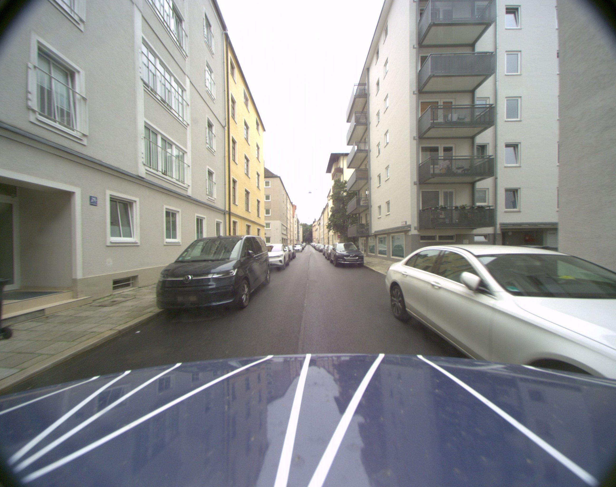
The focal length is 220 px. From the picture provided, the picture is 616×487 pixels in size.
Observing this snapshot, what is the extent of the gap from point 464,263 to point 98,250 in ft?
27.7

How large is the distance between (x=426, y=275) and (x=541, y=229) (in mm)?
14611

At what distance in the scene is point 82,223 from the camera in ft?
18.2

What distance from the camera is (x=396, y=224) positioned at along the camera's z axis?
1546cm

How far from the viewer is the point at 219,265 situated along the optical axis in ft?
17.3

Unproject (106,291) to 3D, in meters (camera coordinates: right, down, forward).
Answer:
(-5.75, 1.28, 6.12)

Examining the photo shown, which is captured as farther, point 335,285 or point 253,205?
point 253,205

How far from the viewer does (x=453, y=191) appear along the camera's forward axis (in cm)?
1323

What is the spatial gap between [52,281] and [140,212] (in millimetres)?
2986

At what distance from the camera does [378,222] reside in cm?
1934

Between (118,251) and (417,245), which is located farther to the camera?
(417,245)

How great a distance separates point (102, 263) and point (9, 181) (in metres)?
2.55

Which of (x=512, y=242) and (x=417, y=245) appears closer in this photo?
(x=417, y=245)

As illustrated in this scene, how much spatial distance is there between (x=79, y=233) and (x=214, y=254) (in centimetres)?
345

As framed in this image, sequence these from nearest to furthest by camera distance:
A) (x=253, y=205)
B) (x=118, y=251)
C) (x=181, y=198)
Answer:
(x=118, y=251) → (x=181, y=198) → (x=253, y=205)

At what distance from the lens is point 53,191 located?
4.90 meters

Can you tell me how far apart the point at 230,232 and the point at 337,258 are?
7.90 meters

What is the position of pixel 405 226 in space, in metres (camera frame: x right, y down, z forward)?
(6.24, -1.24, 13.98)

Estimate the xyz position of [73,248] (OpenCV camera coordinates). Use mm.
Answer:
(-5809, 67, 5327)

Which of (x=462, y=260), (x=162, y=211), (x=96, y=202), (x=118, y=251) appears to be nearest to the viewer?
(x=462, y=260)

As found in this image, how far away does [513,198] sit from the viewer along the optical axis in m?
14.7

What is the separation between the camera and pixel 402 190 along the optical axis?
566 inches

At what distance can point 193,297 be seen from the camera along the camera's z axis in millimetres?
4452
